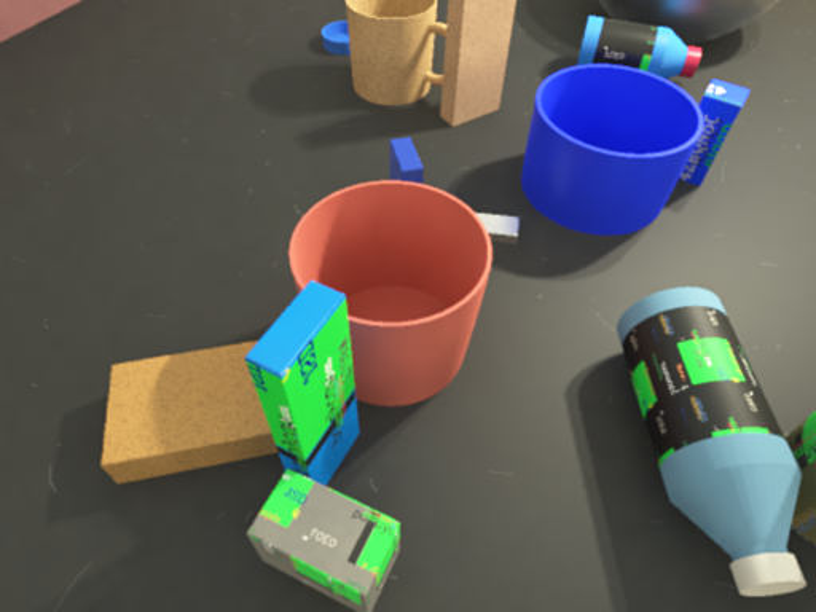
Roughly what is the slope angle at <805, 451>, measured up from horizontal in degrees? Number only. 90
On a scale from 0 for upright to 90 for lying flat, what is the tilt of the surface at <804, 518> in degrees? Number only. 0
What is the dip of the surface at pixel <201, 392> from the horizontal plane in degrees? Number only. 0
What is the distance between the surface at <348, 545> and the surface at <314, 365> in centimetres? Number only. 9
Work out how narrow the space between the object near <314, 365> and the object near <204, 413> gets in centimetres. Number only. 1
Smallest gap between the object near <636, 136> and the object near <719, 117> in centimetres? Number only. 1
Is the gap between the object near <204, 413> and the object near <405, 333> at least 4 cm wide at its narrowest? No.
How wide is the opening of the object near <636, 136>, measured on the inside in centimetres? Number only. 13
